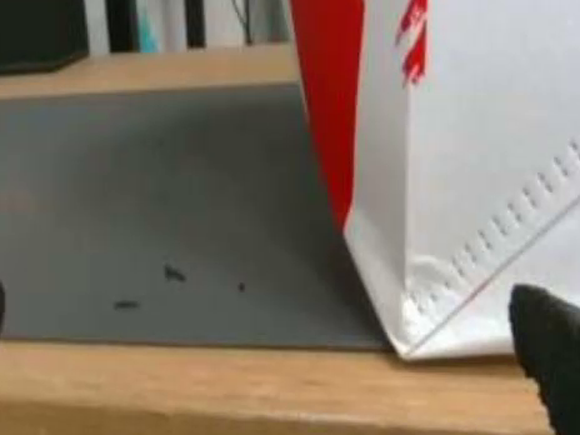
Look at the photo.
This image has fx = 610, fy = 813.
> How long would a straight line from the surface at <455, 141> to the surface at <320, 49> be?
6.1 centimeters
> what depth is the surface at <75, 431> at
22.0 centimeters
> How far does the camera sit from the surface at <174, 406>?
21.5 centimeters
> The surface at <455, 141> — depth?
20.8 centimeters
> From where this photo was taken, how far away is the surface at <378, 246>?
22.7 centimeters
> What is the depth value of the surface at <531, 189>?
21.0 centimeters
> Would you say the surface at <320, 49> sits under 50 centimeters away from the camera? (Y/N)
Y
